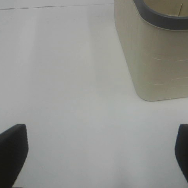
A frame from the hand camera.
Operator: Estimate the distance that separates the spot at column 21, row 7 and the beige bin seen at column 168, row 66.
[A] 321mm
[B] 578mm
[C] 178mm
Robot: B
Operator: Would you say the spot at column 21, row 7 or the beige bin seen at column 168, row 66 is farther from the camera?
[A] the spot at column 21, row 7
[B] the beige bin seen at column 168, row 66
Robot: A
Operator: Depth of the spot at column 98, row 158 from the viewer?
[A] 511mm
[B] 354mm
Robot: B
Operator: quick check: the spot at column 134, row 103 or the spot at column 144, row 23 closer to cam?
[A] the spot at column 134, row 103
[B] the spot at column 144, row 23
Robot: B
Operator: I want the one farther from the camera, the spot at column 187, row 38 or the spot at column 166, row 96.
[A] the spot at column 187, row 38
[B] the spot at column 166, row 96
Robot: B
Operator: what's the real distance the spot at column 6, row 93 to the spot at column 187, row 38
[A] 386mm
[B] 194mm
Robot: A
